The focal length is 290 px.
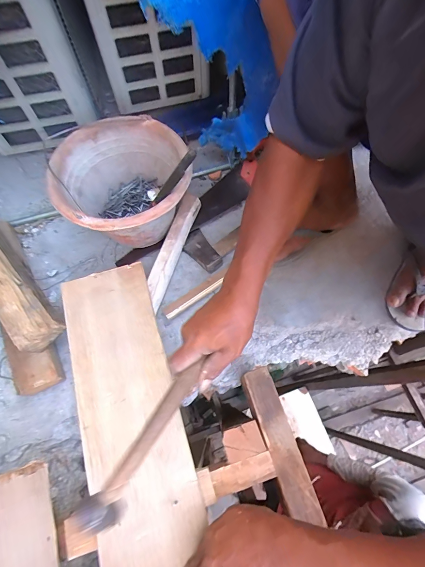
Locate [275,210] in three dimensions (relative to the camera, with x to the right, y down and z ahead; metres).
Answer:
(0.080, -0.093, 0.366)

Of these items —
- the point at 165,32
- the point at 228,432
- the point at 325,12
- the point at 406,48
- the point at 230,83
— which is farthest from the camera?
the point at 165,32

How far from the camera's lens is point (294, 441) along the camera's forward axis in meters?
0.470

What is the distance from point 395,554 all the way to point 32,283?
0.589m

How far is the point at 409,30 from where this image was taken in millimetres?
183

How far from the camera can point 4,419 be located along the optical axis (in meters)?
0.499

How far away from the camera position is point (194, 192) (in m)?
0.679

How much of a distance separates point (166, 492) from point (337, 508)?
0.853 meters

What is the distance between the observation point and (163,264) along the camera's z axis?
1.864 ft

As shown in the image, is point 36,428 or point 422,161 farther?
point 36,428

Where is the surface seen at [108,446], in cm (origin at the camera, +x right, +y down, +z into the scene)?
(-15.3, 23.8, 42.1)

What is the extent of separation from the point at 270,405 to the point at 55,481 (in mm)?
402

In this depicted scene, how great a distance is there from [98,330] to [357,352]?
509 millimetres

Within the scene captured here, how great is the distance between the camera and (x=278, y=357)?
0.579m

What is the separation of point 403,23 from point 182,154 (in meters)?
0.415

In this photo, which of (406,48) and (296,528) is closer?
(406,48)

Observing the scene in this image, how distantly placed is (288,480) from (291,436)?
62mm

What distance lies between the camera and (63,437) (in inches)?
19.74

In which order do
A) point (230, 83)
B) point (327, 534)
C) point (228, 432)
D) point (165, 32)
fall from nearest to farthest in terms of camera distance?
point (327, 534)
point (228, 432)
point (230, 83)
point (165, 32)

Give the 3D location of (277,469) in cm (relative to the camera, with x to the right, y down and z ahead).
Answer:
(10.2, 29.3, 45.3)

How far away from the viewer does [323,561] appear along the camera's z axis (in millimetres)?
271

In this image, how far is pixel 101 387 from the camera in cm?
46.4

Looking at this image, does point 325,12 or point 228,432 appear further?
point 228,432
